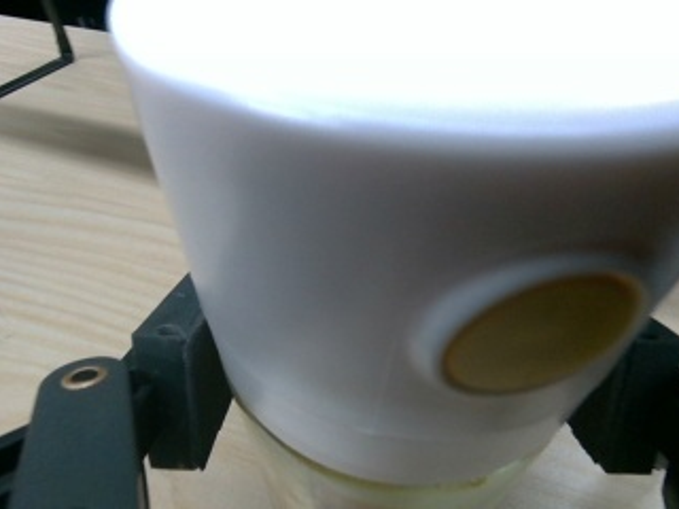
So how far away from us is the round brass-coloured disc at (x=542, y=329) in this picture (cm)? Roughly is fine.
5 centimeters
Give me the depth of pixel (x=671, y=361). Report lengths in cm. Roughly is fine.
7 centimeters
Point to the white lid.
(x=446, y=213)
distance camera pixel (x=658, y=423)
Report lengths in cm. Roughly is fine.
7 centimeters
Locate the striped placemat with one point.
Not found
